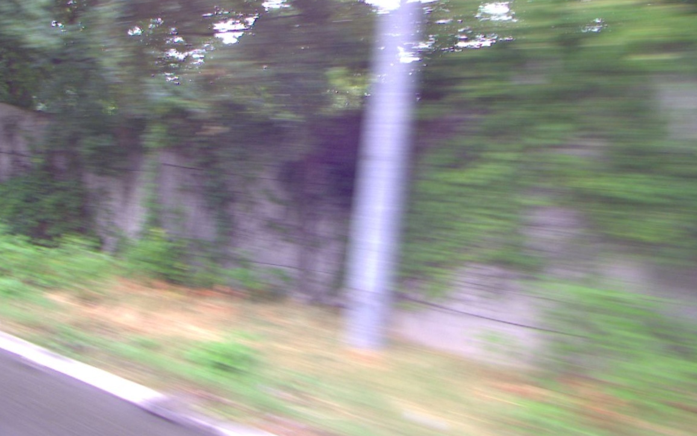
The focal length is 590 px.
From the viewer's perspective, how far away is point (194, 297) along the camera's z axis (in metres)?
8.97

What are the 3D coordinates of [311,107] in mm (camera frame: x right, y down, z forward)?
(-503, -1453, 8220)

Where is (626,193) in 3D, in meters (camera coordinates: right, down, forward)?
(2.71, -0.23, 5.85)

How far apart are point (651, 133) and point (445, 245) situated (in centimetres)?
244

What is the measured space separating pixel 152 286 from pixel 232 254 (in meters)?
1.83

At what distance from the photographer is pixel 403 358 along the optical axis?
619 centimetres

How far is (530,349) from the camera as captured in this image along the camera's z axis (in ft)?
20.6

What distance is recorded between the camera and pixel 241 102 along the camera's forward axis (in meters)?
8.78

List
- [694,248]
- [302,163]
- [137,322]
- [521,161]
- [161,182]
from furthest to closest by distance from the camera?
[161,182]
[302,163]
[137,322]
[521,161]
[694,248]

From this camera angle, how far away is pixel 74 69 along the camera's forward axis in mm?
12908

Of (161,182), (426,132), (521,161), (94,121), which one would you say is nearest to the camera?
(521,161)

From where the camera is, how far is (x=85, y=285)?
8.86m

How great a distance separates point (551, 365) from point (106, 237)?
10.4m

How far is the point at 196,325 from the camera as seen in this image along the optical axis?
7.05 meters

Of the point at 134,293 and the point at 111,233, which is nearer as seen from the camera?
the point at 134,293

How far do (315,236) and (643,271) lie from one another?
5.93m

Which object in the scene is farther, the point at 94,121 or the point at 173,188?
the point at 94,121

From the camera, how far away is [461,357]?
651 centimetres

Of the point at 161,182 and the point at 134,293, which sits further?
the point at 161,182

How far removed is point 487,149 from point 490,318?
1821 millimetres

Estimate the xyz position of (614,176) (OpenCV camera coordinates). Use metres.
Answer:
(2.66, -0.40, 5.98)

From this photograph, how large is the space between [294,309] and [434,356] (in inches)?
130

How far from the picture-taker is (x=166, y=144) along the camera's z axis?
1047 centimetres
